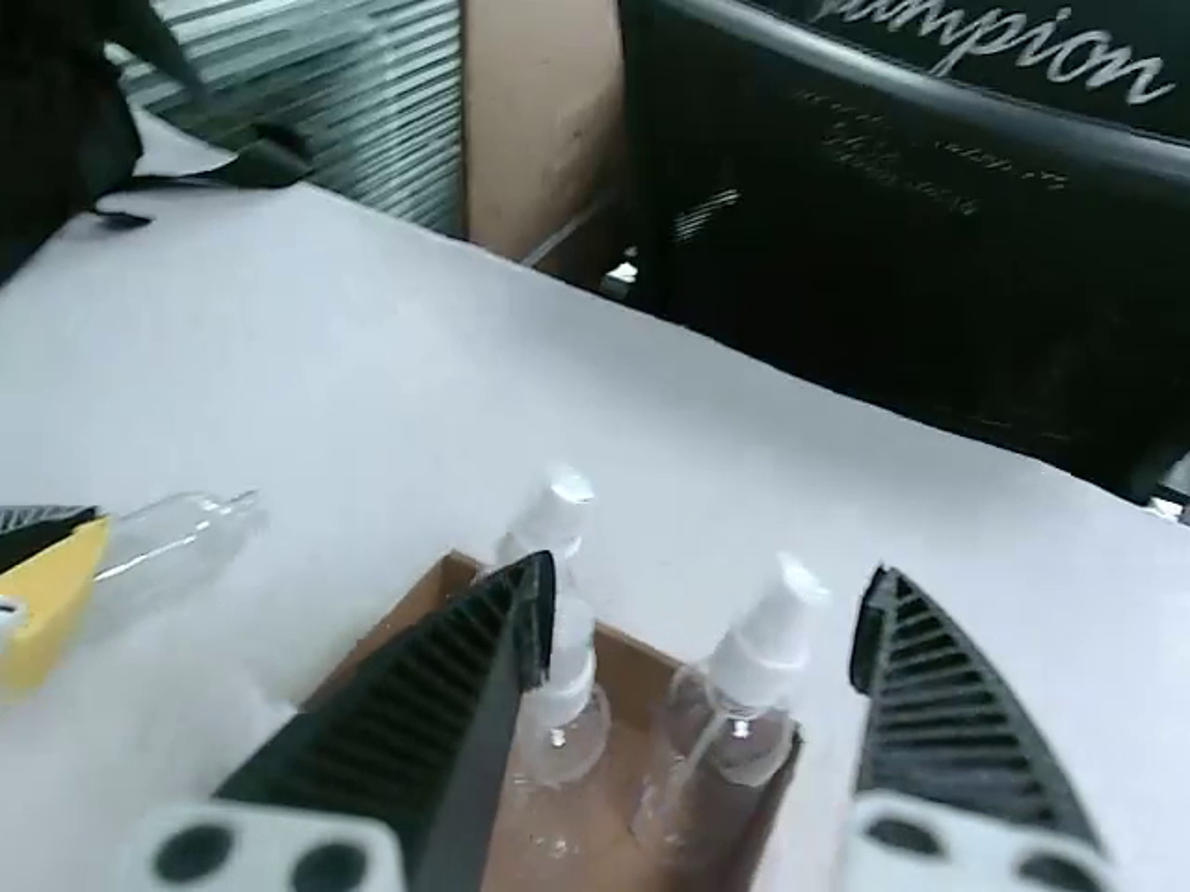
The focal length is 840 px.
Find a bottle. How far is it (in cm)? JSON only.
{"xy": [726, 729], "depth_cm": 24.9}
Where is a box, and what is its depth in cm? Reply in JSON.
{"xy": [634, 673], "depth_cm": 33.0}
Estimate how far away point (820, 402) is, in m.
0.50
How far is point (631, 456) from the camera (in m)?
0.45
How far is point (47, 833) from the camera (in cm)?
29.1
